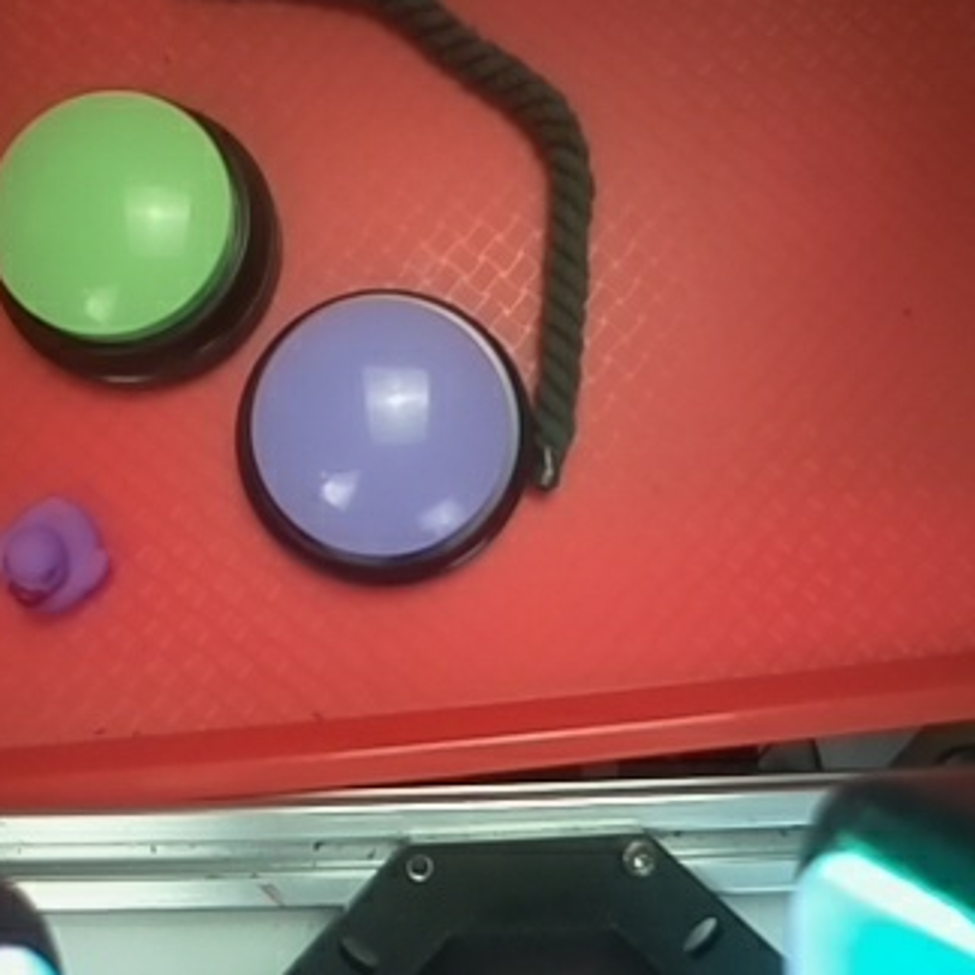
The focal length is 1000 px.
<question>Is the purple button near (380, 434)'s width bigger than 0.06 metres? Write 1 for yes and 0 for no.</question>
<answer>1</answer>
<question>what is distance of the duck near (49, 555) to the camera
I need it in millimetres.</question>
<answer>283</answer>
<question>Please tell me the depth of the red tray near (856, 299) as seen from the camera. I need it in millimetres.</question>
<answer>311</answer>
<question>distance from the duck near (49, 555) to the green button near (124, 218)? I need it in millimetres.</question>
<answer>97</answer>
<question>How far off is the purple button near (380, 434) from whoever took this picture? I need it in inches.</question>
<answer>10.8</answer>
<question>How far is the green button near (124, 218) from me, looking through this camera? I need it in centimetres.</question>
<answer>27.3</answer>
